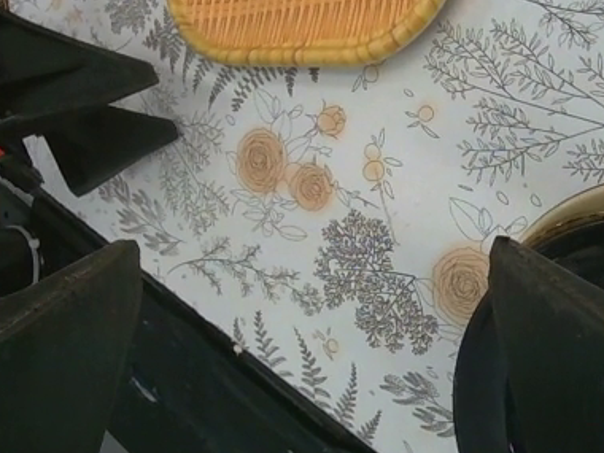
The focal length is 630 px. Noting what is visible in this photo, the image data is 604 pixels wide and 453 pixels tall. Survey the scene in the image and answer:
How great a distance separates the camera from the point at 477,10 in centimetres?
28.8

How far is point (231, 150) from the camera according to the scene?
39.3cm

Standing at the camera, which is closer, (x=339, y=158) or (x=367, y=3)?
(x=367, y=3)

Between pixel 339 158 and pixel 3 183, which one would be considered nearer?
pixel 339 158

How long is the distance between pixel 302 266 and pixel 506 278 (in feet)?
0.767

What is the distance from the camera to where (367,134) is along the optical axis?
33.0 cm

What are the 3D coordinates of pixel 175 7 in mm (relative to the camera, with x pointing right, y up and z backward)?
(-78, 136, -379)

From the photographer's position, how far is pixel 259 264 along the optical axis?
0.385 meters

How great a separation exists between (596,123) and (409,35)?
92 millimetres

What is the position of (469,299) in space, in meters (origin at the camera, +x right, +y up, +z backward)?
(0.082, -0.035, -0.305)

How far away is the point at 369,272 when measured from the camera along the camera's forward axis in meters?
0.338

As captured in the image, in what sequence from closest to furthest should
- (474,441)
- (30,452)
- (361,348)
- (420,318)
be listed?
(30,452) → (474,441) → (420,318) → (361,348)

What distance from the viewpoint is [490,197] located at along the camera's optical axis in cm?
29.3

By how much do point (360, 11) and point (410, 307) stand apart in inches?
6.05

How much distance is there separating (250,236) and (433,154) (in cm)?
13.2

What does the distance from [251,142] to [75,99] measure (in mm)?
109

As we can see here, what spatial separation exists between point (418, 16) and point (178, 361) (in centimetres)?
28.3

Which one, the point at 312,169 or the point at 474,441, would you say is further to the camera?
the point at 312,169

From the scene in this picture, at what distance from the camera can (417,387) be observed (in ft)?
1.070

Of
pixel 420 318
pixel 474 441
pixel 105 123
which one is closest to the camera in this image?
pixel 474 441

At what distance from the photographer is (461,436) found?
0.261 meters

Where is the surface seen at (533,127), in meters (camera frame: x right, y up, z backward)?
(0.105, 0.045, -0.277)

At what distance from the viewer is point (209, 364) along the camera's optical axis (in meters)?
0.422
